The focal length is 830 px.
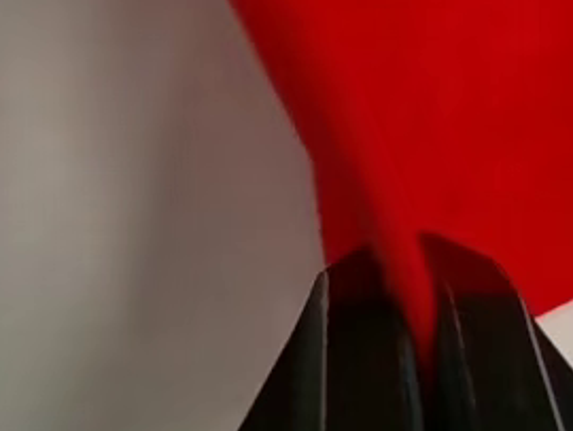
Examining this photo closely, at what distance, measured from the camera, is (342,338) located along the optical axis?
0.07m

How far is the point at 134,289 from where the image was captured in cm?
9.8

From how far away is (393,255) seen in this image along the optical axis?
8.0 centimetres

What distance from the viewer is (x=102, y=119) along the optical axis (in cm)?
9.9

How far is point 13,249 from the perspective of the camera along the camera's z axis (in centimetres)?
9.6

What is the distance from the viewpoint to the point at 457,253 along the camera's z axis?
0.08 metres

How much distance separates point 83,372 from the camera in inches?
3.75

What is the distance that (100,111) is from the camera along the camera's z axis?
0.10m
